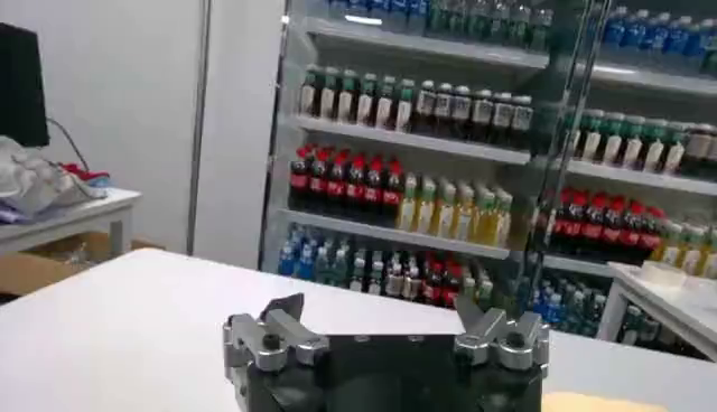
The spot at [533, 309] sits 1.38 m from the camera.
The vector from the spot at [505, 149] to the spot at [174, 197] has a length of 1.76 m.
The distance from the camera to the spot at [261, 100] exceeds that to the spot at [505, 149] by 0.60 m.
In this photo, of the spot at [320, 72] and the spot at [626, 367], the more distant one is the spot at [320, 72].
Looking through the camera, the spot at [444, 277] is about 1.43 m away.
